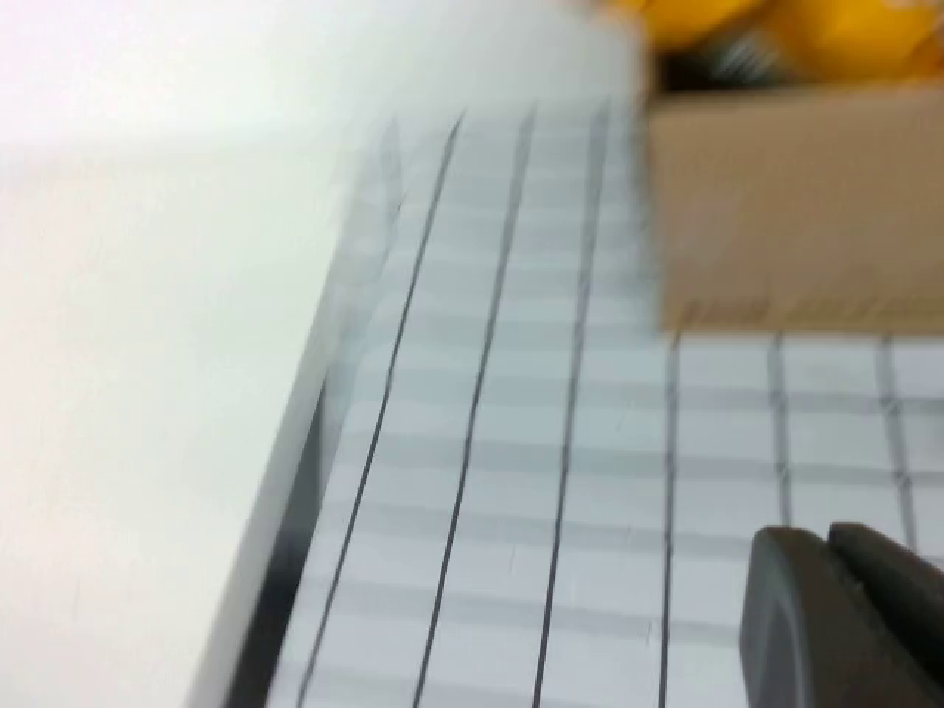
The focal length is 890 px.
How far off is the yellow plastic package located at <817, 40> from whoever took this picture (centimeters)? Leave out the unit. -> 39.2
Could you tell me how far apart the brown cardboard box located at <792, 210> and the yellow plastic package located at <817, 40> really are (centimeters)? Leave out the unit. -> 7.8
